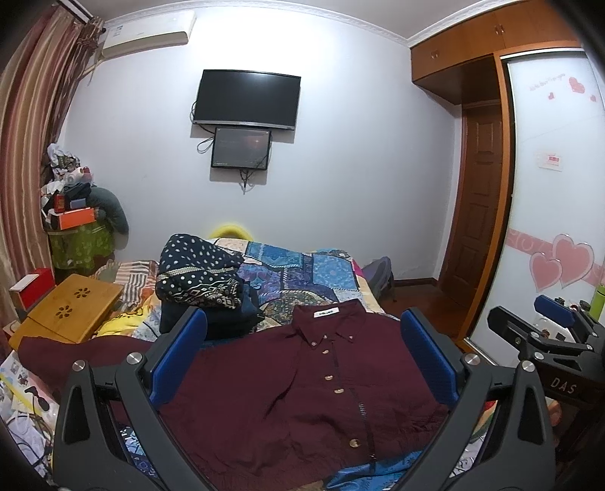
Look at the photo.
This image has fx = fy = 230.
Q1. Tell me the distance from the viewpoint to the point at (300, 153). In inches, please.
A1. 63.9 inches.

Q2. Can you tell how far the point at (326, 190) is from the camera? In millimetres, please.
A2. 1751 millimetres.

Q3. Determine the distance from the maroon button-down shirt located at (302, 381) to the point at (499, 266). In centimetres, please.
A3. 133.3 centimetres.

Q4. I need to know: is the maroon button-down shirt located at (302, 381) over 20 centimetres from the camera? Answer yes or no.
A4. Yes.

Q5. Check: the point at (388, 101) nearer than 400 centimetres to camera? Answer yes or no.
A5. Yes.

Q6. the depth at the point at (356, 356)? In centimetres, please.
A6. 41.7 centimetres.

